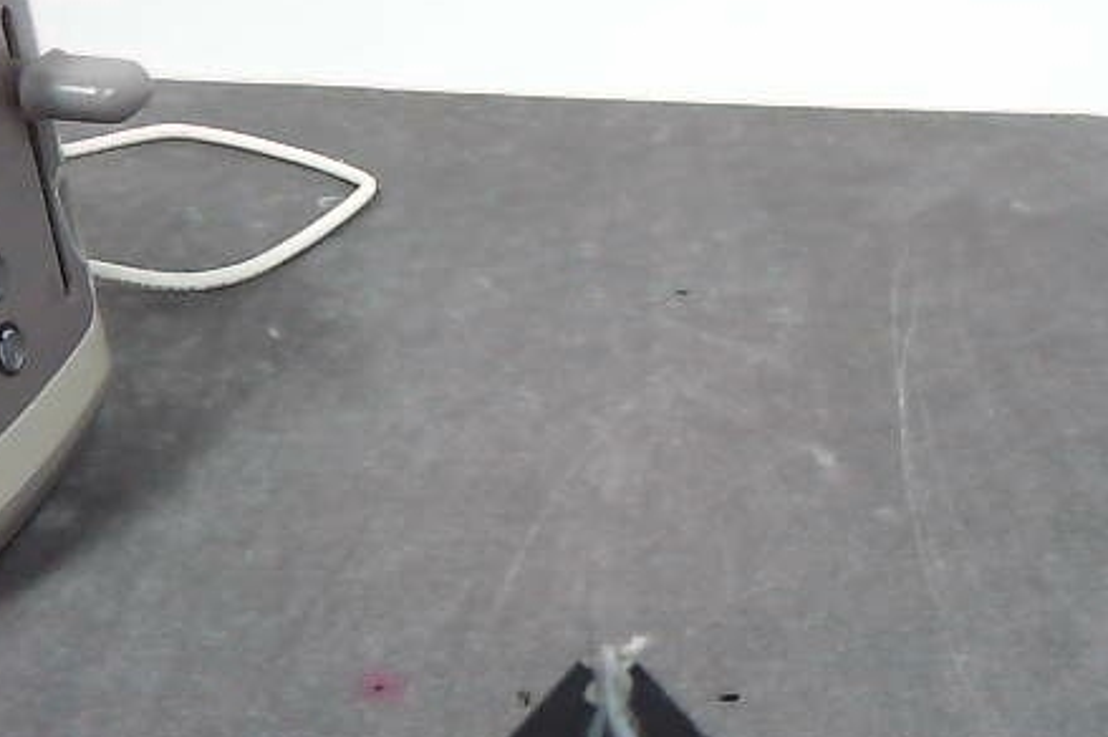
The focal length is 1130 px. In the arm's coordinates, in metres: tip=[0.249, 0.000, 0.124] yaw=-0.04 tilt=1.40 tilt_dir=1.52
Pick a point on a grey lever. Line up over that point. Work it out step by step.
Grey lever: pixel (59, 84)
Where the gripper would land: below the picture
Offset right in the picture ≈ -0.144 m
Offset up in the picture ≈ 0.197 m
Picture right, in the arm's axes = (cos(yaw), sin(yaw)) = (cos(-0.04), sin(-0.04)) = (0.999, -0.040)
Picture up, in the arm's axes = (-sin(yaw), cos(yaw)) = (0.040, 0.999)
Move = offset right × picture right + offset up × picture up = -0.144 × (0.999, -0.040) + 0.197 × (0.040, 0.999) = (-0.136, 0.203) m
New position = tip + move = (0.249, 0.000) + (-0.136, 0.203) = (0.113, 0.203) m
Length of the move = √((-0.136)² + 0.203²) = 0.244 m
Lined up before the move (within 0.02 m)? 0.244 ≥ 0.02, so no
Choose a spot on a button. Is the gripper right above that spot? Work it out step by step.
Button: pixel (8, 341)
Where the gripper would land: below the picture
Offset right in the picture ≈ -0.157 m
Offset up in the picture ≈ 0.168 m
Picture right, in the arm's axes = (cos(yaw), sin(yaw)) = (cos(-0.04), sin(-0.04)) = (0.999, -0.040)
Picture up, in the arm's axes = (-sin(yaw), cos(yaw)) = (0.040, 0.999)
Move = offset right × picture right + offset up × picture up = -0.157 × (0.999, -0.040) + 0.168 × (0.040, 0.999) = (-0.150, 0.174) m
New position = tip + move = (0.249, 0.000) + (-0.150, 0.174) = (0.099, 0.174) m
Length of the move = √((-0.150)² + 0.174²) = 0.230 m
Lined up (within 0.02 m)? 0.230 ≥ 0.02, so no
